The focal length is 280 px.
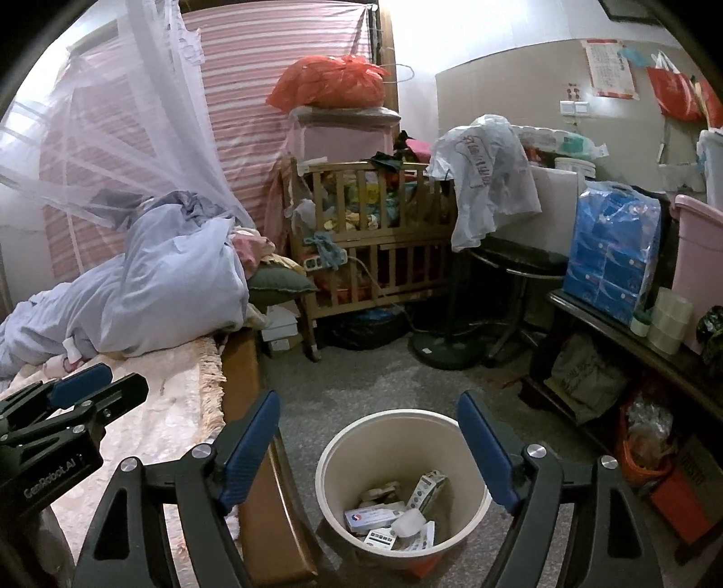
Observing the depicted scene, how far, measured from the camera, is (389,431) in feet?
1.52

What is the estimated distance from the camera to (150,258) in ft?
1.39

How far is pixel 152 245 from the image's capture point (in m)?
0.44

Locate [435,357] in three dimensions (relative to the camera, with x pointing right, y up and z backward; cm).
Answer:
(29.8, -15.5, -113.1)

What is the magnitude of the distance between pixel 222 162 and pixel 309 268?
37.14 inches

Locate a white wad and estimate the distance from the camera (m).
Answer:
(408, 527), 0.394 m

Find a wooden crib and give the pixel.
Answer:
(371, 235)

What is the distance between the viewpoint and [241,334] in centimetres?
55.8

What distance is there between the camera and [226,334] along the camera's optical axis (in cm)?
52.9

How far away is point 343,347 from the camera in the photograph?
1286 mm

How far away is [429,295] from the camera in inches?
50.51

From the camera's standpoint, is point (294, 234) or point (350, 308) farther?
point (350, 308)

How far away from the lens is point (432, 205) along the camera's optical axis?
3.649 feet

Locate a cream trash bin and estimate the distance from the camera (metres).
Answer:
(334,457), 0.399 metres

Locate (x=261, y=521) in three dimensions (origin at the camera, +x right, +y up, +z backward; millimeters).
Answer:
(-103, -202, -213)

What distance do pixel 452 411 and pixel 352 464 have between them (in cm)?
57.4

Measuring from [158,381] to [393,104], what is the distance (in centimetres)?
187.2

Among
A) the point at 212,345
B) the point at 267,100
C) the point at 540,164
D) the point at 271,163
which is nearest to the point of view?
the point at 212,345

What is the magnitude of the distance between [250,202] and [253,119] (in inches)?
20.40

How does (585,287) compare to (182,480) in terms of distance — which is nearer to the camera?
(182,480)
